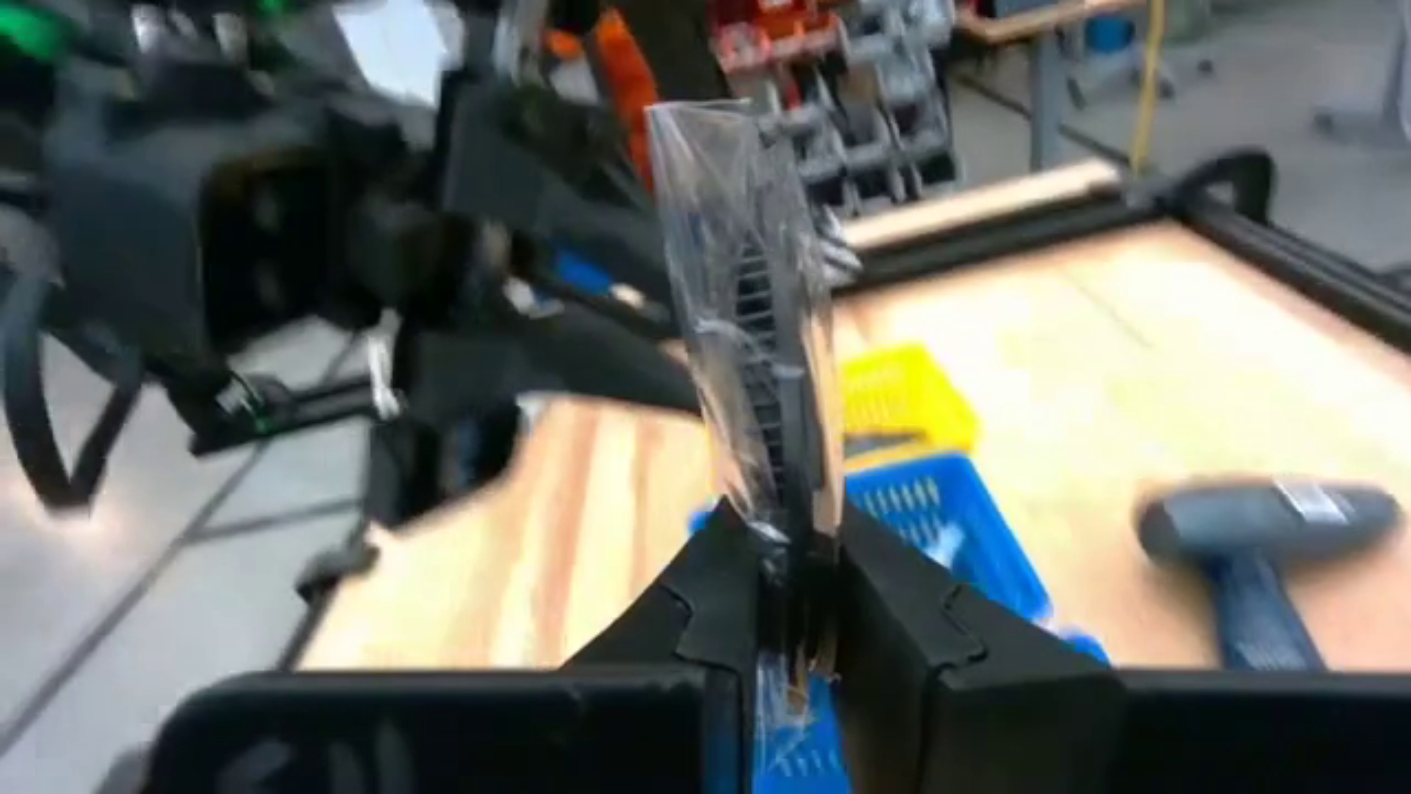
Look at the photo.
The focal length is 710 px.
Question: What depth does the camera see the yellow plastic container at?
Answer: Approx. 494 mm.

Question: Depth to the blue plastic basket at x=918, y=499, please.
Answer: Approx. 390 mm.

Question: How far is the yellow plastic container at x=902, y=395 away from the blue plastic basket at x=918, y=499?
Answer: Approx. 121 mm.

